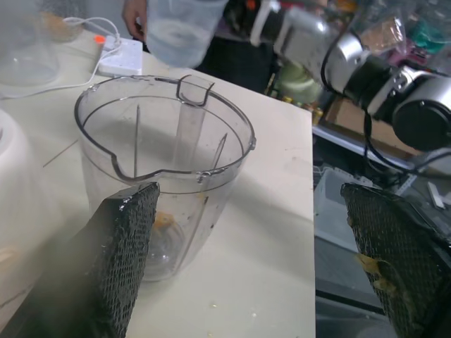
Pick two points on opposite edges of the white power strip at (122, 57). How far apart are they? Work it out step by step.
Physical span ≈ 8.5 cm
Endpoints: (101, 54), (141, 61)
Span in the image = √((141 - 101)² + (61 - 54)²) = 41 px
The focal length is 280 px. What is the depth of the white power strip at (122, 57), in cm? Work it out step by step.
Distance = focal length · physical span / span in the image = 280 · 8.5 / 41 = 58.0 cm
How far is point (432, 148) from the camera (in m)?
0.283
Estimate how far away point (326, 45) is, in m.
0.321
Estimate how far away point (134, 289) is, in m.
0.074
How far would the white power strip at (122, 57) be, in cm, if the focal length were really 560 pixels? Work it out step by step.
Distance = focal length · physical span / span in the image = 560 · 8.5 / 41 = 116.1 cm
